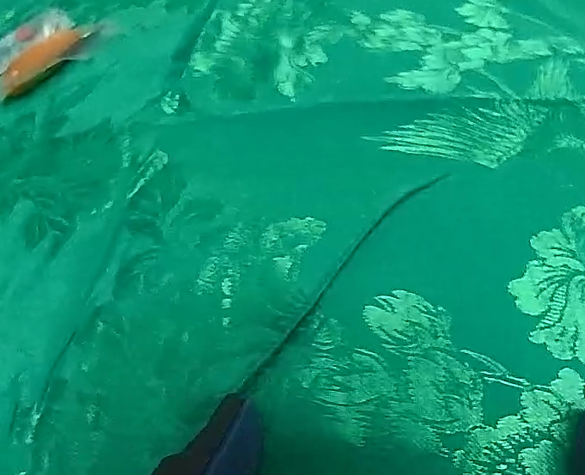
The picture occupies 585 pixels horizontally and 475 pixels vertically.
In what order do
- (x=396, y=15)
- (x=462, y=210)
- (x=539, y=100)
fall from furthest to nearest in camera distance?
(x=396, y=15) > (x=539, y=100) > (x=462, y=210)

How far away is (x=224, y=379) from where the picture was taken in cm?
13.7

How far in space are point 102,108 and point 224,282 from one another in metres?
0.136

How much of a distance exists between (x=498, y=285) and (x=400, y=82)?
109 mm

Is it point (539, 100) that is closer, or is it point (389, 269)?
point (389, 269)

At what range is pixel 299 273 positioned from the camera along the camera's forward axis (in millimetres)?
155

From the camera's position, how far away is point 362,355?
134 millimetres

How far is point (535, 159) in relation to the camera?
0.558 ft

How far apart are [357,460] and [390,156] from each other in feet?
0.348

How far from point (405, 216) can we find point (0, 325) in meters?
0.144

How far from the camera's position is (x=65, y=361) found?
149 millimetres

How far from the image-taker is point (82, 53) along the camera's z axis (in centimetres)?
29.2

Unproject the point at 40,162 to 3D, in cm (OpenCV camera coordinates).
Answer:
(-11.8, -3.5, 22.4)

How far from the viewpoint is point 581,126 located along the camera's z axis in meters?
0.179

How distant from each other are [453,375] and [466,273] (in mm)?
32

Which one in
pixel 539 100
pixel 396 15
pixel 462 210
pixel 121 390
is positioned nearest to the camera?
pixel 121 390

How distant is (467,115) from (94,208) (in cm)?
14.6

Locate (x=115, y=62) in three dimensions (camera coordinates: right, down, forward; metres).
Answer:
(-0.103, -0.097, 0.276)

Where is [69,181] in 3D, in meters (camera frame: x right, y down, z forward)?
(-0.095, -0.024, 0.209)

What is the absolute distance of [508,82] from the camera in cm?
20.5

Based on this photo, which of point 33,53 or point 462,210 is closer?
point 462,210

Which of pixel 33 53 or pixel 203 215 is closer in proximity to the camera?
pixel 203 215

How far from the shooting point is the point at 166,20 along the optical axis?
0.301 meters
